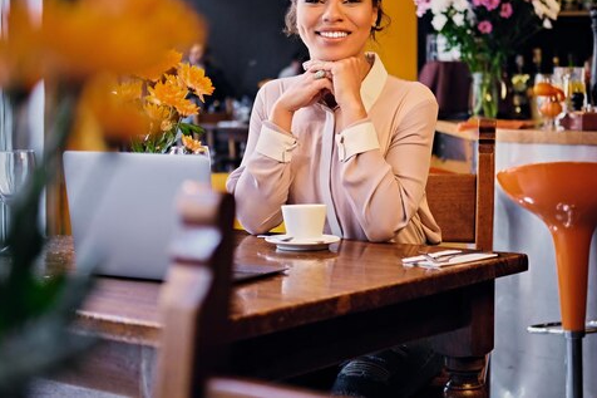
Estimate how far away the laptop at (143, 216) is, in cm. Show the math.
Edge pixels: (65, 183), (210, 183)
True size ≈ 20.8 cm
Apparent size = 210 − 65 = 145 px
Focal length ≈ 1080 px
Depth = focal length × true size / apparent size = 1080 × 20.8 / 145 = 154.9 cm
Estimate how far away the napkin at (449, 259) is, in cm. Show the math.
Edge pixels: (407, 266), (490, 252)
True size ≈ 14.7 cm
Apparent size = √((490 − 407)² + (266 − 252)²) = 84 px
Depth = focal length × true size / apparent size = 1080 × 14.7 / 84 = 189.0 cm
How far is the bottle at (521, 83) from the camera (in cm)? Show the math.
Edge pixels: (520, 54), (520, 118)
True size ≈ 29.7 cm
Apparent size = 118 − 54 = 64 px
Depth = focal length × true size / apparent size = 1080 × 29.7 / 64 = 501.2 cm
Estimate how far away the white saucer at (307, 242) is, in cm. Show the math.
Edge pixels: (265, 241), (340, 241)
True size ≈ 14.1 cm
Apparent size = 340 − 265 = 75 px
Depth = focal length × true size / apparent size = 1080 × 14.1 / 75 = 203.0 cm
